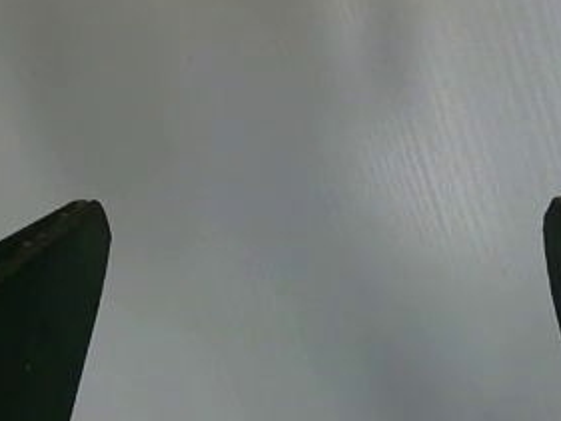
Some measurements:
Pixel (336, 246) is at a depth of 0.33 metres.
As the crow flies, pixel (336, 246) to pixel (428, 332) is 0.06 metres.
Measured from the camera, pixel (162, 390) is 0.35 metres away.
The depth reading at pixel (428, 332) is 0.34 metres.
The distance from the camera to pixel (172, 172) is 0.32 metres.
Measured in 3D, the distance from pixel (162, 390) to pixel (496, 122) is 0.18 metres.
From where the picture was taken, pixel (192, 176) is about 0.32 metres away.
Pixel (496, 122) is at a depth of 0.31 metres.
